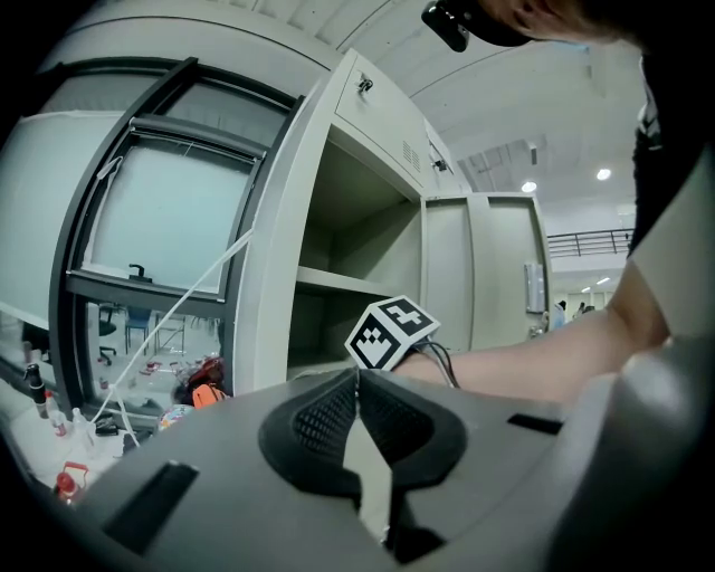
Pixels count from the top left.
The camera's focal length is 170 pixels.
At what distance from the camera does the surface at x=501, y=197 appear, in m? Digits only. 0.265
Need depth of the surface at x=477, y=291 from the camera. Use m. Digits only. 0.271
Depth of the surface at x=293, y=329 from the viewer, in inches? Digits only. 22.0
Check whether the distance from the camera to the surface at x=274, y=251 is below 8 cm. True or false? False
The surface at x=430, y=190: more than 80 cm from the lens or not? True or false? False
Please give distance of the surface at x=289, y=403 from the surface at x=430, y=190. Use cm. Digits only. 48.7
